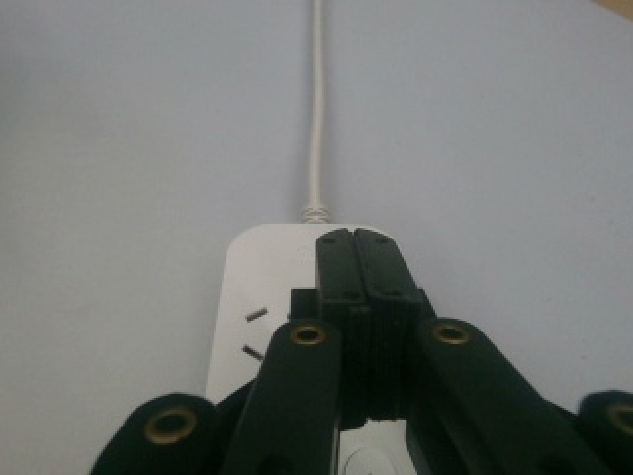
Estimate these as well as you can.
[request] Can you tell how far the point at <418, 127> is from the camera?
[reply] 25.1cm
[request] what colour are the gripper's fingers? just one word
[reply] black
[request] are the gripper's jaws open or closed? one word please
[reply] closed
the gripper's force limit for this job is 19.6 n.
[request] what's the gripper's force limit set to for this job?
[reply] the force limit is 19.6 n.
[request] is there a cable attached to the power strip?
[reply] yes, a cable runs out of its far end.
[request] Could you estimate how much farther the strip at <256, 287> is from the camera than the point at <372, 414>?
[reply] 7.7cm
